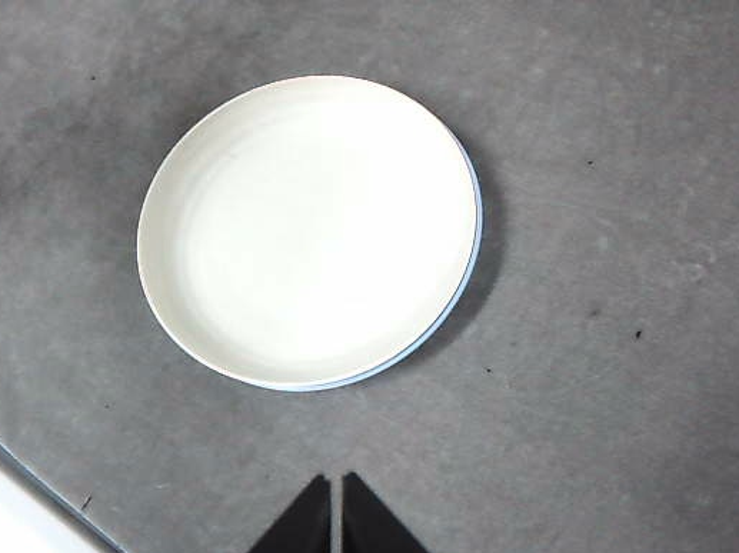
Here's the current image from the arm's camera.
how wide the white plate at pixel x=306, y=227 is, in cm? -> approximately 21.2 cm
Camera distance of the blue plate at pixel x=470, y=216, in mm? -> approximately 365 mm
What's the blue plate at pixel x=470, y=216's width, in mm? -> approximately 212 mm
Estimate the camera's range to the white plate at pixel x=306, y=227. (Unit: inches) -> approximately 16.0 in
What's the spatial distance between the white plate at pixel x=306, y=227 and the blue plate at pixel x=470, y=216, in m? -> approximately 0.104 m
